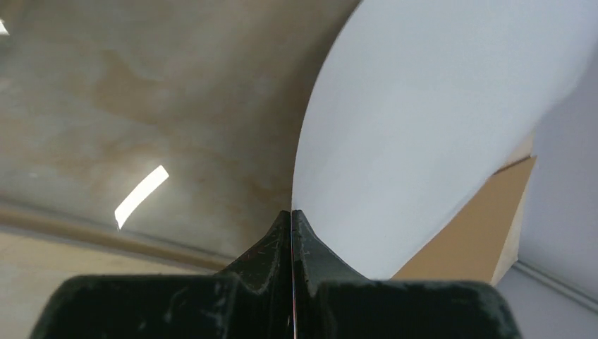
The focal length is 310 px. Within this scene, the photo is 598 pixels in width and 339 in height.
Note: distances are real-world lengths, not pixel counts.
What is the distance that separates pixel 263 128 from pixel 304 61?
0.172ft

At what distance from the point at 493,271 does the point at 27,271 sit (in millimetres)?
804

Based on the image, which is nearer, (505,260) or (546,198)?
(546,198)

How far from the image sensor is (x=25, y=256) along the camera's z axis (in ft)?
0.53

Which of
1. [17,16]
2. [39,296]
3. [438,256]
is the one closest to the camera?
[17,16]

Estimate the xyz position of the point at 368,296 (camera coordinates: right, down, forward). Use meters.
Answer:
(0.007, 0.013, 0.032)

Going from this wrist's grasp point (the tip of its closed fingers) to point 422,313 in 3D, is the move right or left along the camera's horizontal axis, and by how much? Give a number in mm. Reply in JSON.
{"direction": "right", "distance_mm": 17}

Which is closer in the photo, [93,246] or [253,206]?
[93,246]

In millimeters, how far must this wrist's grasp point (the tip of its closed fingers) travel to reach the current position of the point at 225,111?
82

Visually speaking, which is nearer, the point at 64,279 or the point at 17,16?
the point at 17,16

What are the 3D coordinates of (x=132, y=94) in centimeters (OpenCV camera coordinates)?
(-8.7, -4.1, 15.9)

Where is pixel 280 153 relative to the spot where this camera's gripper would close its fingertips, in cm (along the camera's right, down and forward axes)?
(-1.0, -3.3, 7.1)

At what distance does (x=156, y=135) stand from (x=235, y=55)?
6.5cm

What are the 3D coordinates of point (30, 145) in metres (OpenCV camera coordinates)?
(-0.126, -0.012, 0.142)

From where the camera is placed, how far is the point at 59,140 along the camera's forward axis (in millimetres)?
147

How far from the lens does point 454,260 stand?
51.3 cm

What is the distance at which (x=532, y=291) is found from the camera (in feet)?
2.45

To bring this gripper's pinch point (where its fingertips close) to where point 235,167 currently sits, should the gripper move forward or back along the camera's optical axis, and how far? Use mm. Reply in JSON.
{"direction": "forward", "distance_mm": 58}

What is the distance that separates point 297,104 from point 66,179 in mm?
141

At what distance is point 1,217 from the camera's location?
0.482 feet

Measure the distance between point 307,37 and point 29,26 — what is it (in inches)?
5.57

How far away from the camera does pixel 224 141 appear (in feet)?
0.64

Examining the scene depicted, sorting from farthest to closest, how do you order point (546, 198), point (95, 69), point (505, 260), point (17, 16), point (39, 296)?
1. point (505, 260)
2. point (546, 198)
3. point (39, 296)
4. point (95, 69)
5. point (17, 16)

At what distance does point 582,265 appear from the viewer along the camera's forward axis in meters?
0.65

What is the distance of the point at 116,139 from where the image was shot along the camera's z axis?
16.1 centimetres

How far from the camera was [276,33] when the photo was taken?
0.19 metres
